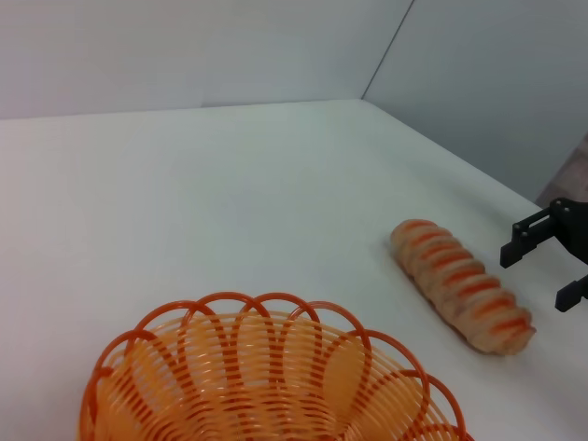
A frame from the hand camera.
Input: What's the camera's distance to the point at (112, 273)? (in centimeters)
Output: 36.9 cm
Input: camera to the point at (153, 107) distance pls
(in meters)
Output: 0.583 m
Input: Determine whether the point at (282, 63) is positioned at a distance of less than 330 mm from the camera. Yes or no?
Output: no
